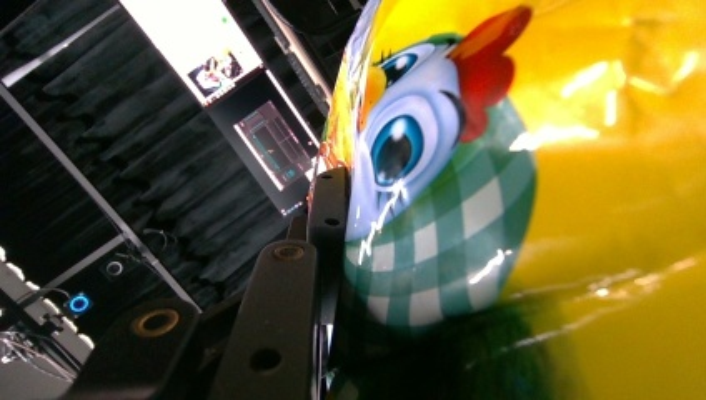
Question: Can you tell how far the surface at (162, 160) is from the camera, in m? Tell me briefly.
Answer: Estimated at 2.10 meters.

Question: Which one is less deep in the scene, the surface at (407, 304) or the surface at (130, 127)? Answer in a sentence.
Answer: The nearer one is the surface at (407, 304).

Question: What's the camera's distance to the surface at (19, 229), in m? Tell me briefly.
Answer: Maybe 2.00 meters.

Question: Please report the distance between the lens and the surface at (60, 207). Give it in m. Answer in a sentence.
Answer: It's 2.02 meters away.

